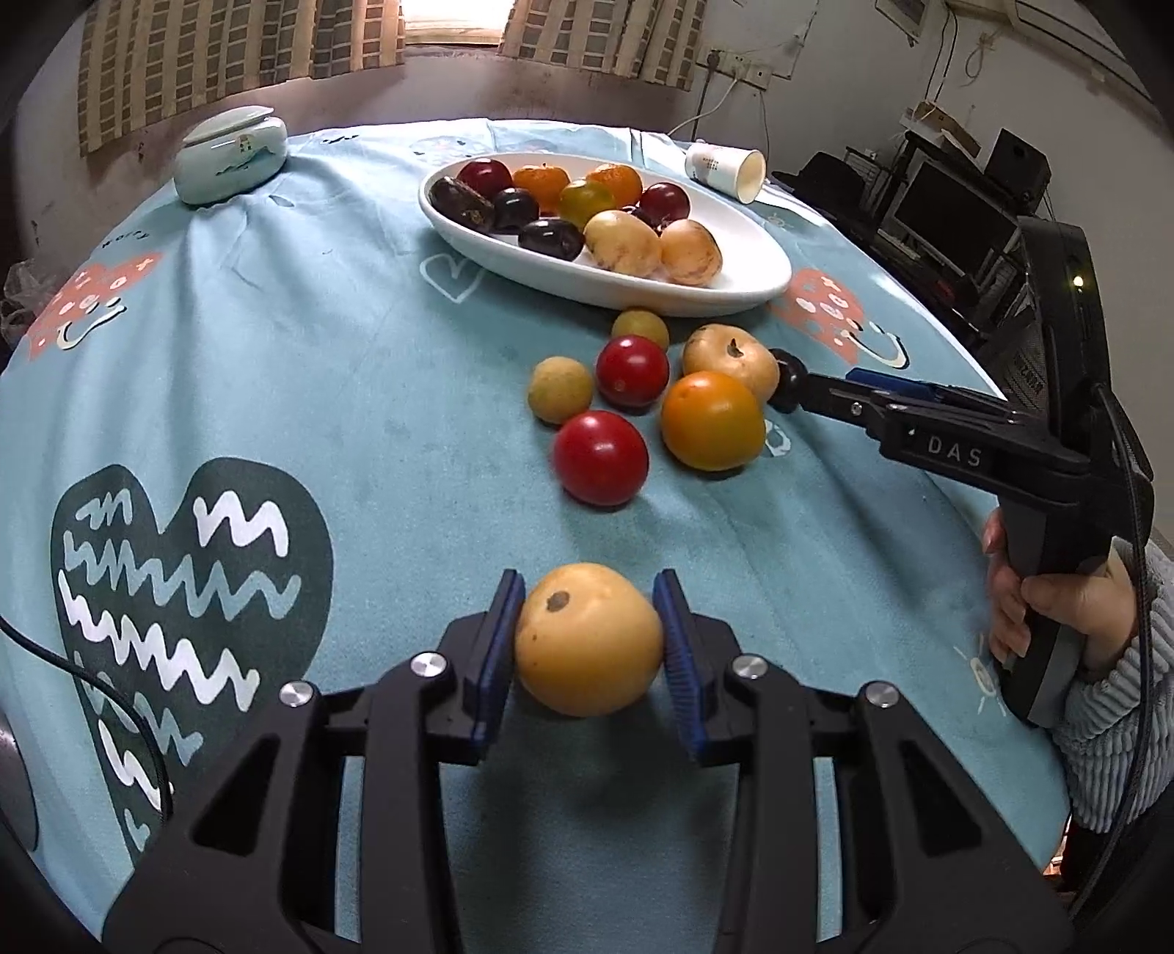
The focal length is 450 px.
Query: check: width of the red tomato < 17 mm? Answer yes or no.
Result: No
